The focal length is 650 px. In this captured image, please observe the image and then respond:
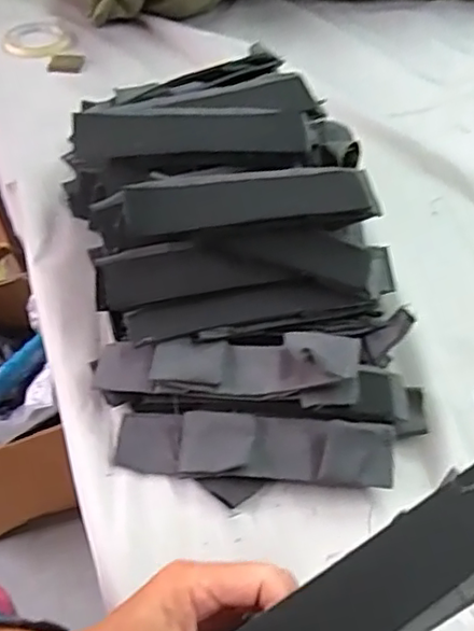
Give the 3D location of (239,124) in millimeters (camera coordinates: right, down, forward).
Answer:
(1, -152, 530)

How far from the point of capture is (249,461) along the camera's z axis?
0.45 meters

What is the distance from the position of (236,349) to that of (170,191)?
0.420 feet

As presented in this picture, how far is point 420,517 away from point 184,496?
0.20m

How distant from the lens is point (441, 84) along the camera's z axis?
2.866ft

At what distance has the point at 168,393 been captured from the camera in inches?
18.54

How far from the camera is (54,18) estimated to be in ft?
3.23

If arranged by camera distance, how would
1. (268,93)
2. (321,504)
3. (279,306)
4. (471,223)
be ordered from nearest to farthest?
(321,504) < (279,306) < (268,93) < (471,223)

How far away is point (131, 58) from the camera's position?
0.91 meters

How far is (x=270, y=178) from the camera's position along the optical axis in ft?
1.65

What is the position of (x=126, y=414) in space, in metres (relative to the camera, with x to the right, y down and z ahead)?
(-0.085, 0.076, 0.489)

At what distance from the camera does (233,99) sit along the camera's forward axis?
0.56m

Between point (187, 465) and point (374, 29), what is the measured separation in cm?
78.3

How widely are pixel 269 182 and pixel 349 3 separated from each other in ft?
2.24

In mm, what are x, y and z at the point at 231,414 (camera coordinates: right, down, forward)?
(-5, 72, 469)

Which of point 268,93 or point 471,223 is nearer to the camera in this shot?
point 268,93

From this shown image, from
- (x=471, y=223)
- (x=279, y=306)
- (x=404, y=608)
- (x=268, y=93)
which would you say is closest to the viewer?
(x=404, y=608)

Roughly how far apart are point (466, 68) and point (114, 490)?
752 mm

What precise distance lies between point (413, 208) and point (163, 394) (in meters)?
0.36

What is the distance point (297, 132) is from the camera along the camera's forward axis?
0.53 meters

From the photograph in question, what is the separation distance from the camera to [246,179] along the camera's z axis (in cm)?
50.2

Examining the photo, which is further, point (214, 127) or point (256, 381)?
point (214, 127)
